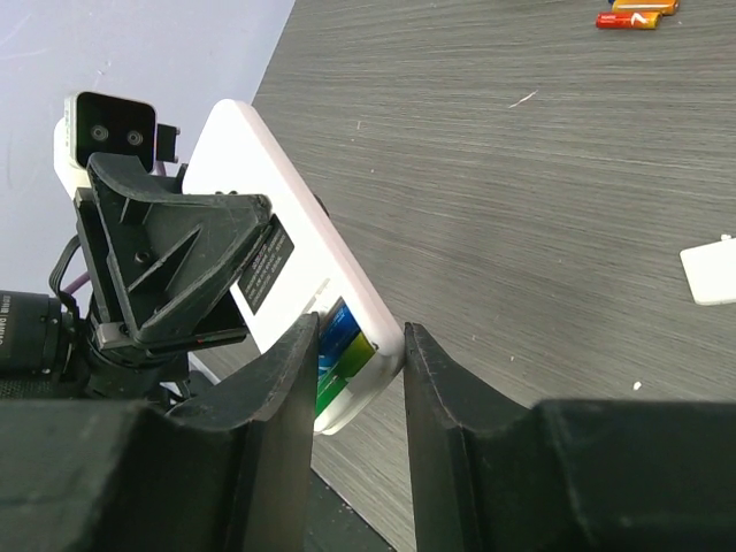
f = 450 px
**Question:** What is the depth value of the spot at 687,189?
**Answer:** Roughly 28.3 cm from the viewpoint.

**Question:** What's the camera's distance to the spot at 641,223?
**Answer:** Roughly 29.4 cm from the viewpoint.

**Question:** What distance is the spot at 191,236 from the camera at?
**Answer:** I'd estimate 17.8 cm.

**Question:** How far is the spot at 342,473 from me, looking through this camera?
**Answer:** Estimated at 39.1 cm.

